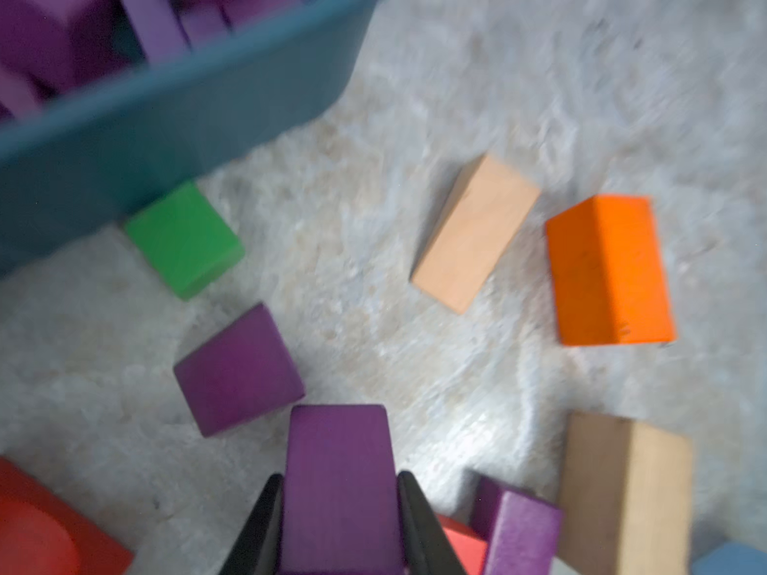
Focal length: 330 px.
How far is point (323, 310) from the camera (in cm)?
13.9
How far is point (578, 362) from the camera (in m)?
0.157
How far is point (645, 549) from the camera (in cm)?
11.7
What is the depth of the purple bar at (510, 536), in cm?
12.3
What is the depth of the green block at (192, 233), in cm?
11.1
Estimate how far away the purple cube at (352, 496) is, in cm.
8.1
